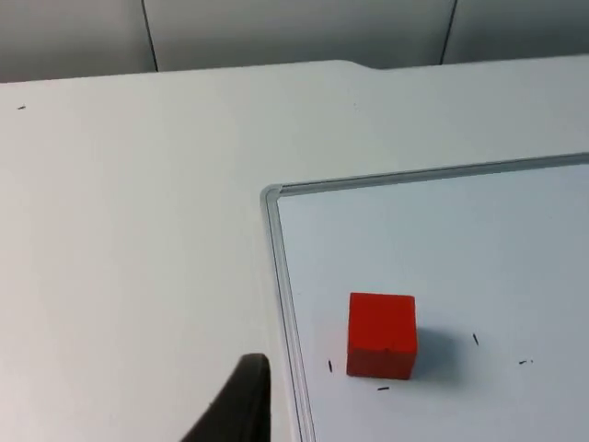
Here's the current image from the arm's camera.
| width (the red cube) | 5 cm |
| true distance the whiteboard located at (488, 249) to the red cube located at (381, 326) | 17 cm |
| the whiteboard observed depth | 53 cm |
| range to the red cube | 42 cm |
